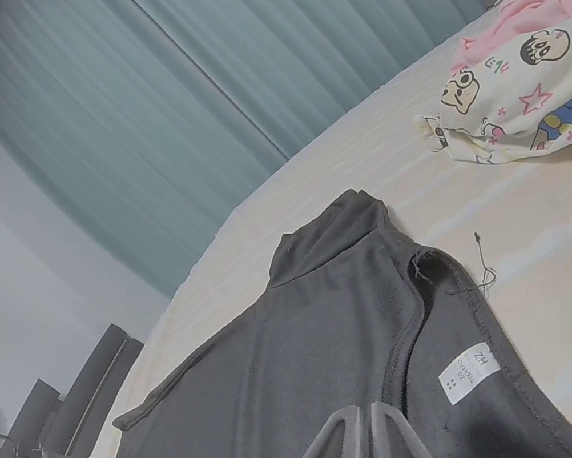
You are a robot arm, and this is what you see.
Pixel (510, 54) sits 0.17m from the camera.
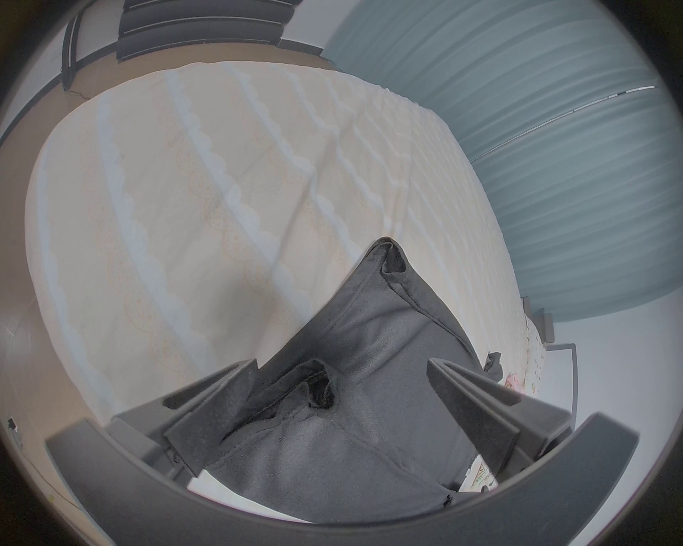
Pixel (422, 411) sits 0.19m from the camera.
